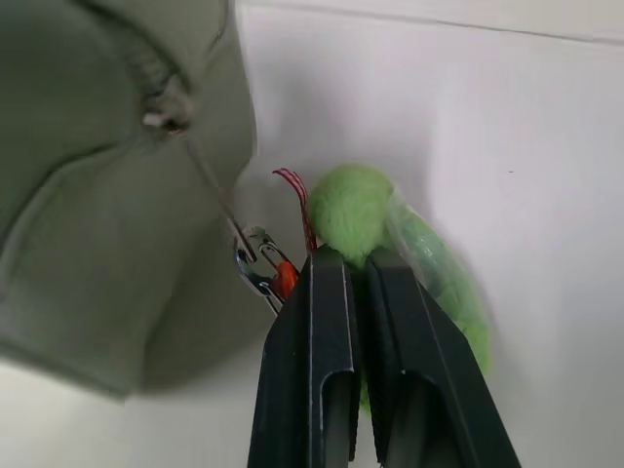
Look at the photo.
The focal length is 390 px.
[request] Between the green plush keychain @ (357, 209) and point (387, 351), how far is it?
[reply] 3.8 cm
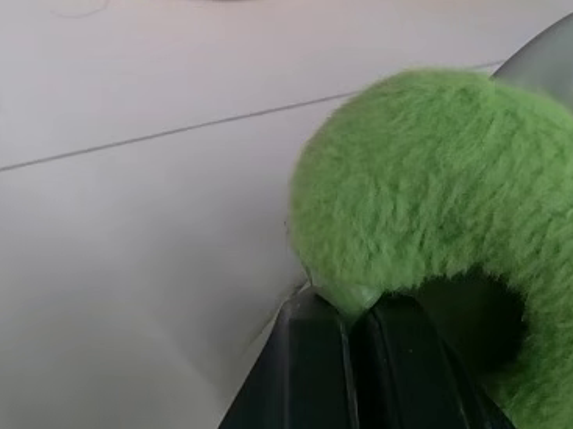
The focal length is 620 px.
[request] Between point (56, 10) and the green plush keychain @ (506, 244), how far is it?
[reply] 29.9 cm
